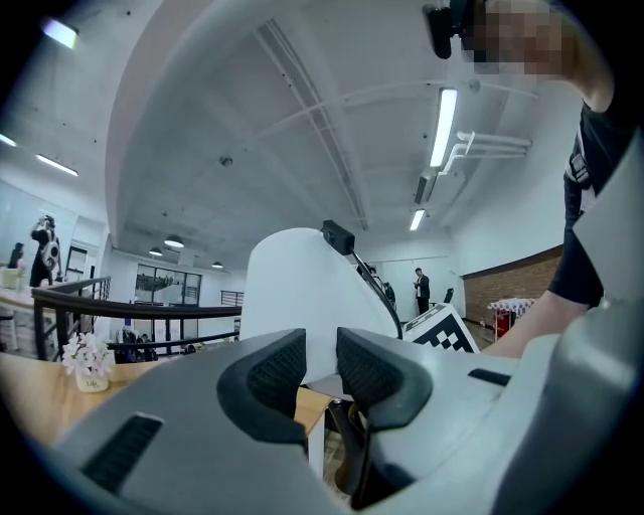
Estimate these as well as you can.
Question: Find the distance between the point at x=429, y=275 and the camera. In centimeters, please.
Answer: Around 472.6 cm.

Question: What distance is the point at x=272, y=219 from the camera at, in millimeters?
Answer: The depth is 5047 mm.

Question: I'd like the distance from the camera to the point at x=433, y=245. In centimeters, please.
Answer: I'd estimate 486.4 cm.

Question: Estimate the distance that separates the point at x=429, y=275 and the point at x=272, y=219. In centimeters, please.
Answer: 583.7 cm or so.

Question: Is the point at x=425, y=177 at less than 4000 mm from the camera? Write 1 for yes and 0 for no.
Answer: 1

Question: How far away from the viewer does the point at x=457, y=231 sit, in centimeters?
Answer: Maybe 427.2 cm.

